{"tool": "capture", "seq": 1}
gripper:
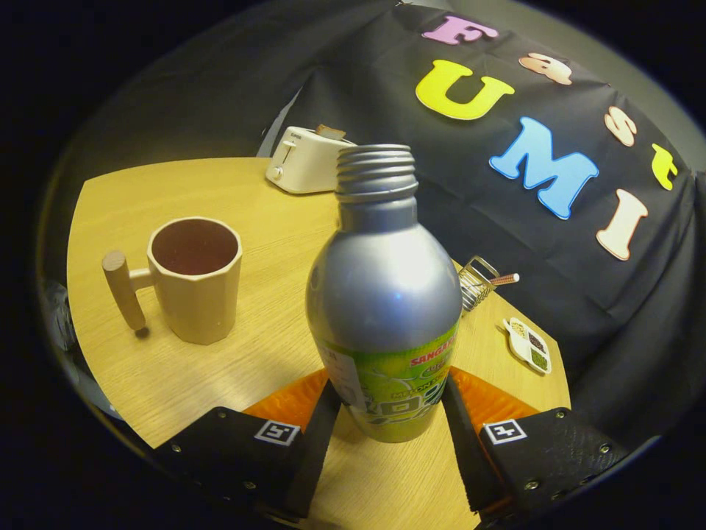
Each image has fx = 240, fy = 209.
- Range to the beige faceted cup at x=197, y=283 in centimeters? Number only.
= 15
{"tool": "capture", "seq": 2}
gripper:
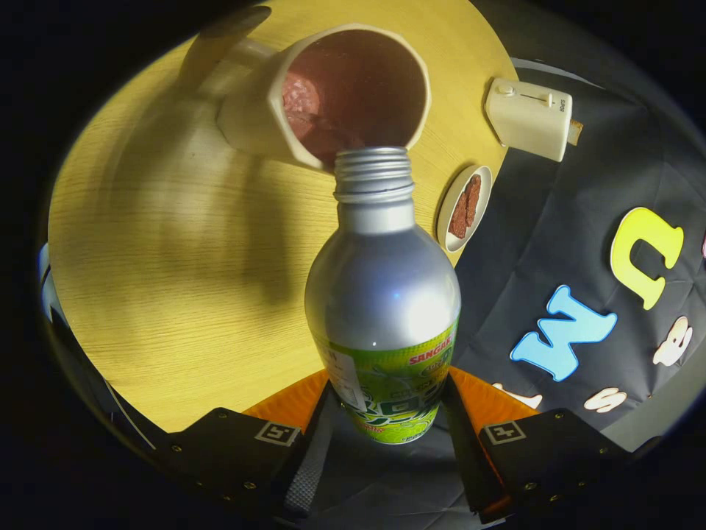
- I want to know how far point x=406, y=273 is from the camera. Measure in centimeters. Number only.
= 7
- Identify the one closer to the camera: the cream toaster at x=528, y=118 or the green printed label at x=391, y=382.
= green printed label
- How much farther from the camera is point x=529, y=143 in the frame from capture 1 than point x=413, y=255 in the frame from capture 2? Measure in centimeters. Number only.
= 42
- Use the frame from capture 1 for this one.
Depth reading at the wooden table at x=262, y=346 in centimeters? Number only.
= 23
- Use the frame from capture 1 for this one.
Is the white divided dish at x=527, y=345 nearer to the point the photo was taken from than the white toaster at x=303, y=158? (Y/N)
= Y
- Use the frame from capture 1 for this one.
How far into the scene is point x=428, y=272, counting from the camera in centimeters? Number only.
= 8
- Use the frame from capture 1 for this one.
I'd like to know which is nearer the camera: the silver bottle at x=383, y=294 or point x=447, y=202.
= silver bottle at x=383, y=294
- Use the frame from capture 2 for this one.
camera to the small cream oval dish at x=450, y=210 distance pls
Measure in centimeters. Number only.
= 38
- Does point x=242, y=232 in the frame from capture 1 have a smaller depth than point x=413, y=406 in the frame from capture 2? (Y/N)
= N
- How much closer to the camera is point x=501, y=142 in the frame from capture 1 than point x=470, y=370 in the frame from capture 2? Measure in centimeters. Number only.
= 14
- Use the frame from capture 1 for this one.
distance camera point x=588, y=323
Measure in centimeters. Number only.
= 48
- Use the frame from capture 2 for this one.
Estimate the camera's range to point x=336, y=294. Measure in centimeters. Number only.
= 8
